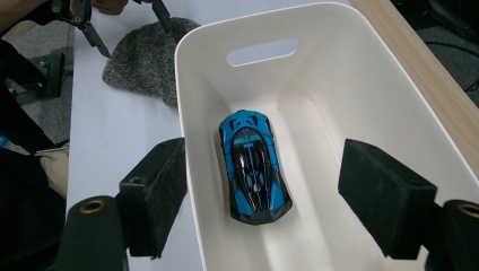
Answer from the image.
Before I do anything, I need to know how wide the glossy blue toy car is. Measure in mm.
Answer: Approx. 63 mm.
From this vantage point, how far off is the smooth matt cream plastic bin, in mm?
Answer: Approx. 255 mm.
